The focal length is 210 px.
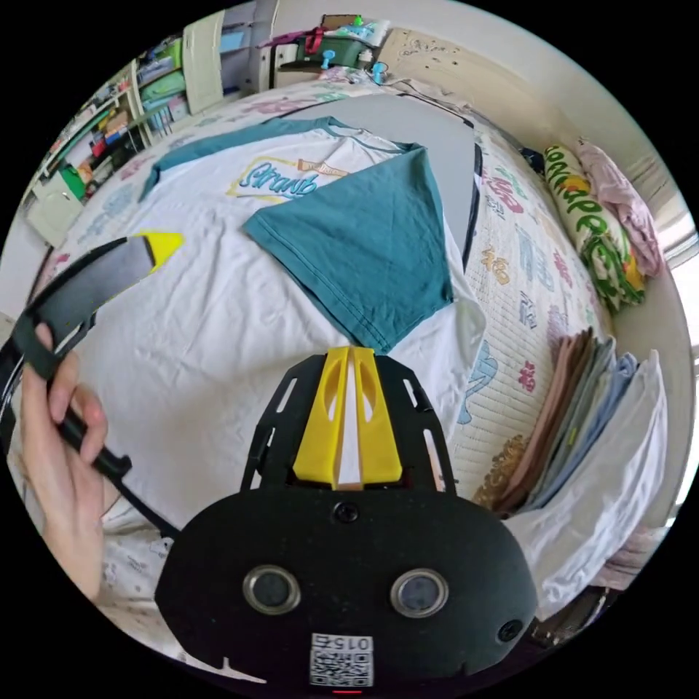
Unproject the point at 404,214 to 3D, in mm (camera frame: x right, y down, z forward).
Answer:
(108, -285, 345)

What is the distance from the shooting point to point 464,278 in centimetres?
32.0

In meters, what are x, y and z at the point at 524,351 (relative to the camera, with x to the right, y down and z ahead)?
(0.418, -0.016, 0.388)

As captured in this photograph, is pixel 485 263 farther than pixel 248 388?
Yes

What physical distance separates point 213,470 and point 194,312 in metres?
0.24

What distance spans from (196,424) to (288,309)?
215 mm

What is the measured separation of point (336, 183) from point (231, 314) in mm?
335

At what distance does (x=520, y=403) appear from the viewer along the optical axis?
0.36m

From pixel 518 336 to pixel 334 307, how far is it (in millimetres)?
435

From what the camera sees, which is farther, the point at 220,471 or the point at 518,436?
the point at 518,436

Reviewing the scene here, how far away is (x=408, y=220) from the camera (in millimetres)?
342

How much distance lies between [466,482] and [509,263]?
1.802 ft

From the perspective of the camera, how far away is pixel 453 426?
31.8 centimetres

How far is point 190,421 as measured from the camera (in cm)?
23.4

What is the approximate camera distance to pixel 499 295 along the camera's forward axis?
1.286 feet

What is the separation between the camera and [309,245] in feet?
0.98

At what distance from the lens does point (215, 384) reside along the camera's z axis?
25.0 cm

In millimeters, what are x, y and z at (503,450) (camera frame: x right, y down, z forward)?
(324, 195, 337)

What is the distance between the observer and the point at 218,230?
0.28m

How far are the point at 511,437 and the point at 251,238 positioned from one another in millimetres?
640
